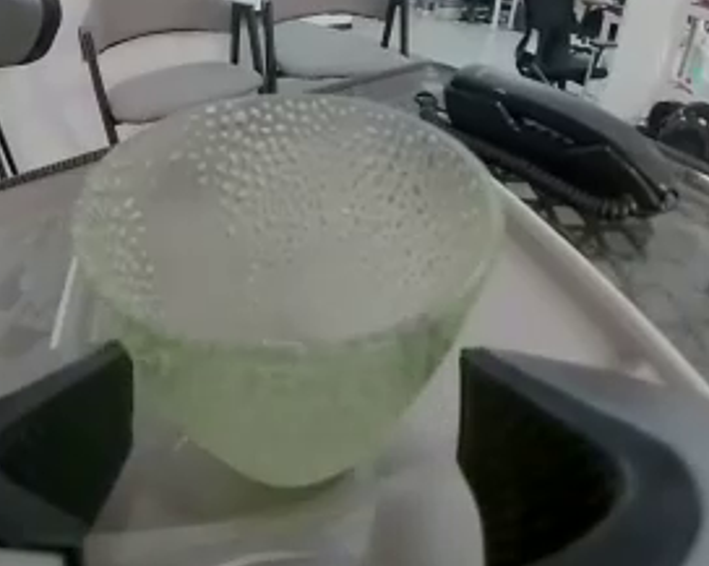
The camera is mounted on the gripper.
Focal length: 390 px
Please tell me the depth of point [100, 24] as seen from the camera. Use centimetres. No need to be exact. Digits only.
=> 79
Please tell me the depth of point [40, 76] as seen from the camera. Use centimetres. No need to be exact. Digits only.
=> 85
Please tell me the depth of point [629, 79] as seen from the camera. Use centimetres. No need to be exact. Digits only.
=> 168
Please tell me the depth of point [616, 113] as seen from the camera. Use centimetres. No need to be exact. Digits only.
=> 184
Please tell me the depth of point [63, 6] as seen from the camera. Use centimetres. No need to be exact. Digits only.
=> 77
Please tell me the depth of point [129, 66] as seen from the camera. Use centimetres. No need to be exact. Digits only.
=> 101
